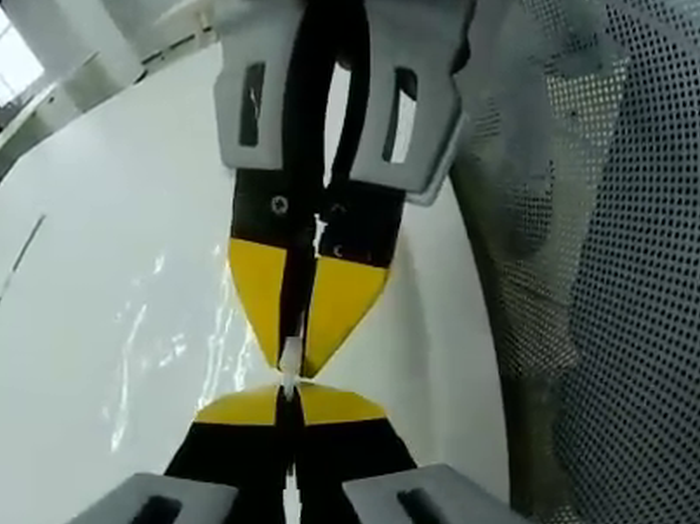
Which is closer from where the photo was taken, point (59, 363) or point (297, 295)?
point (297, 295)

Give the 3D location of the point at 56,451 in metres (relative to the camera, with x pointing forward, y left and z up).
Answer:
(0.194, 0.219, -0.165)

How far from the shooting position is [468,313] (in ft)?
0.63

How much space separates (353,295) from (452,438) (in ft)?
0.32

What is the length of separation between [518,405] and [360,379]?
8.6 cm

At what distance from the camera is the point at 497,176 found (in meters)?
0.22

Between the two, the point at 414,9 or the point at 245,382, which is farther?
the point at 245,382

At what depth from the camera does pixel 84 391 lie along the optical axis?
0.738ft

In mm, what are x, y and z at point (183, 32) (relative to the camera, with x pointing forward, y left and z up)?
(3587, 2002, 2868)

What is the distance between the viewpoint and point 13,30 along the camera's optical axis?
2480 mm

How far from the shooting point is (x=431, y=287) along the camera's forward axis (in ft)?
0.68

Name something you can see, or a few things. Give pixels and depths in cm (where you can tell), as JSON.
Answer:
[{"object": "clear plastic zip bag", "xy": [151, 351]}, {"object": "white table", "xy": [47, 299], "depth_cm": 30.8}]

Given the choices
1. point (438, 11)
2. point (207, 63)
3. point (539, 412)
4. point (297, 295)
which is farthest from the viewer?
point (207, 63)

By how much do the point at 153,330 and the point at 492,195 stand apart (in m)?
0.26

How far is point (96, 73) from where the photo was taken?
2712mm

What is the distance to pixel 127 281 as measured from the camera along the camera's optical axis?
0.937ft

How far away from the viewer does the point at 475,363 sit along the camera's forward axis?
175mm

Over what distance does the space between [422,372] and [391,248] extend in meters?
0.10
